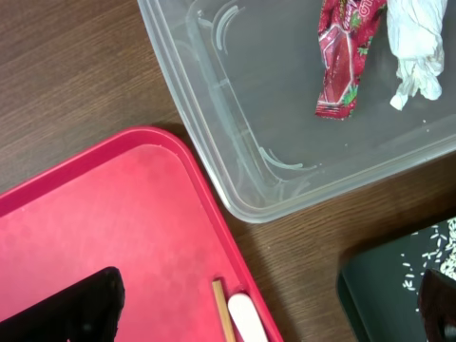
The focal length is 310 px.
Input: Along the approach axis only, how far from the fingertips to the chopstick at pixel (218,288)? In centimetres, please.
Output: 13
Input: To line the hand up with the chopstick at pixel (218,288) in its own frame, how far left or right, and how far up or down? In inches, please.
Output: left 2, then down 5
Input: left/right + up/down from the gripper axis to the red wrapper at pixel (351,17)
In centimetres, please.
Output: right 6, then up 8
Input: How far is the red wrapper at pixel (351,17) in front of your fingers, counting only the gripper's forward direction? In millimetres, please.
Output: 190
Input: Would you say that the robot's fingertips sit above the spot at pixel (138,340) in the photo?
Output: yes
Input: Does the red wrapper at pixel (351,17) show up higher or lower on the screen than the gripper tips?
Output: higher
